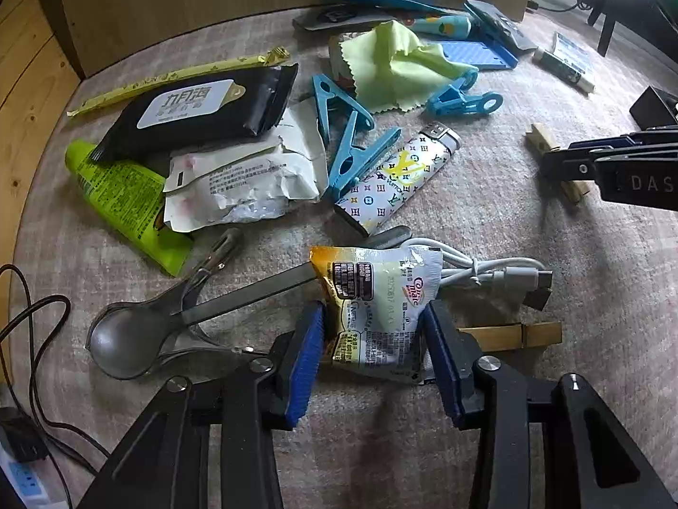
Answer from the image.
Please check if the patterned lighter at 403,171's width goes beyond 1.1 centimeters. yes
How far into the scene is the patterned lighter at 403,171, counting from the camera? I'd say 0.137 meters.
